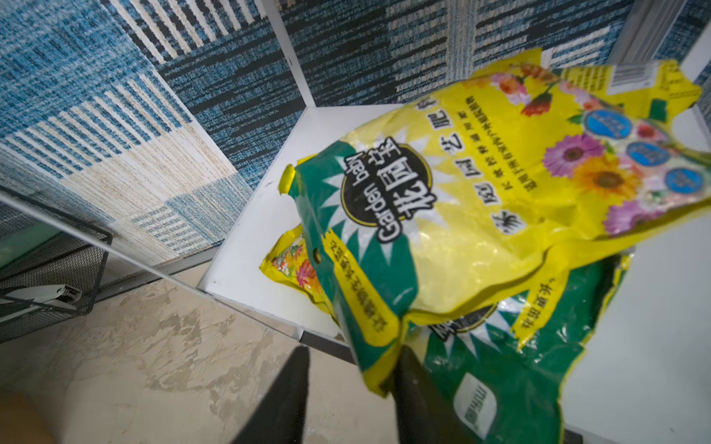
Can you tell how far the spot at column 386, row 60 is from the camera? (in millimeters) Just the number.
310

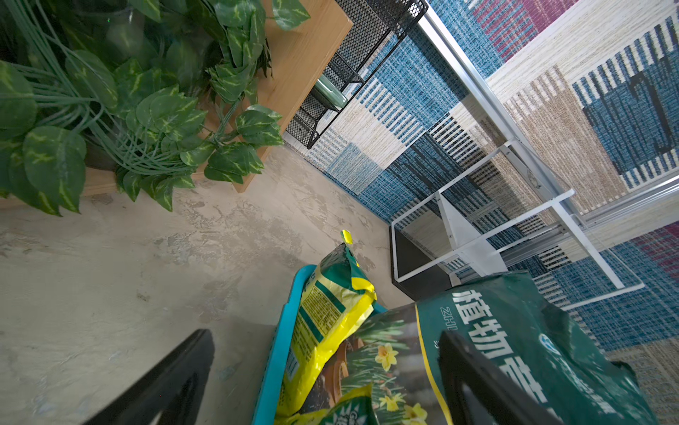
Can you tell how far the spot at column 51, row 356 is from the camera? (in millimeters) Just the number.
198

